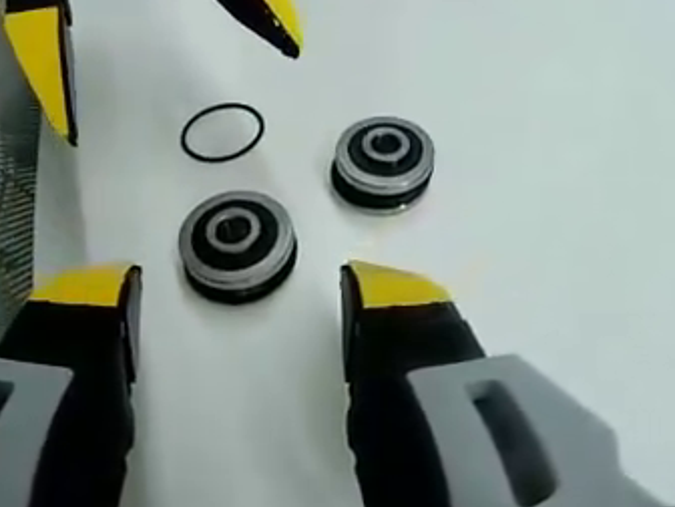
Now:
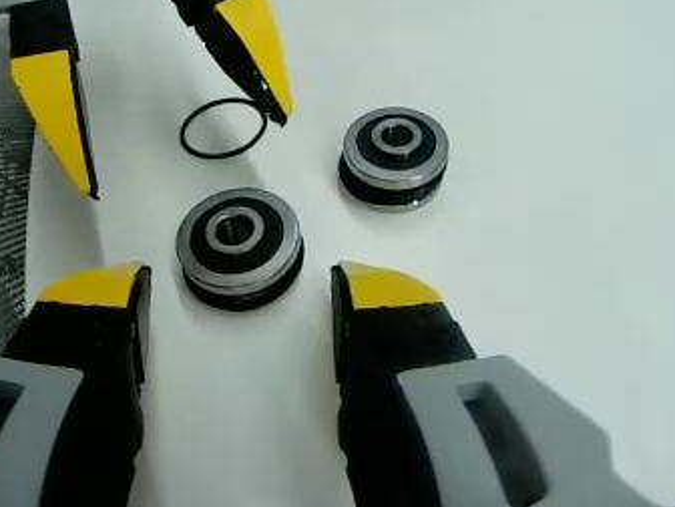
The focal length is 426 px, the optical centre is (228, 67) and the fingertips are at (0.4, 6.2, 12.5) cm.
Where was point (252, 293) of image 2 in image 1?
[248, 288]
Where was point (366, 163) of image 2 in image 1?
[356, 170]
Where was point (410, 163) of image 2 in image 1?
[398, 170]
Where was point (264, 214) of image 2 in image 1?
[260, 215]
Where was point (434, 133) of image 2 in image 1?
[422, 142]
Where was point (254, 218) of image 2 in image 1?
[251, 219]
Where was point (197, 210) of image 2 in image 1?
[198, 210]
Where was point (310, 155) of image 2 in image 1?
[303, 161]
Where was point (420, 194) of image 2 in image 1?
[407, 198]
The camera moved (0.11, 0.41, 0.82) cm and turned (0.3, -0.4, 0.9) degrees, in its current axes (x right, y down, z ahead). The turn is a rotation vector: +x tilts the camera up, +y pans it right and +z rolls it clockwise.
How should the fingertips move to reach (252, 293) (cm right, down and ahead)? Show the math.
Same point in image 1: (248, 288)
Lens distortion: too large to triangulate
Depth ≈ 12.1 cm
Right of the camera ≈ 0.8 cm
Down from the camera ≈ 7.2 cm
From the fingertips = (right, down, depth) − fingertips = (0.8, 7.2, 12.1) − (0.4, 6.2, 12.5) = (0.4, 1.0, -0.4) cm
If I closed now, would that point be between the fingertips? yes
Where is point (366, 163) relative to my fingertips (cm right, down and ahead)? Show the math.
Same point in image 1: (356, 170)
Lens distortion: small
Corrected for the turn = (356, 170) rotated by (-0.3, 0.4, -0.9) degrees = (361, 171)
Parallax in y = 171 − 163 = 8 px, too small to triangulate
Depth ≈ 14.9 cm
Right of the camera ≈ 5.1 cm
Down from the camera ≈ 3.6 cm
From the fingertips = (right, down, depth) − fingertips = (5.1, 3.6, 14.9) − (0.4, 6.2, 12.5) = (4.7, -2.6, 2.4) cm
If I closed now, would that point be between the fingertips? no
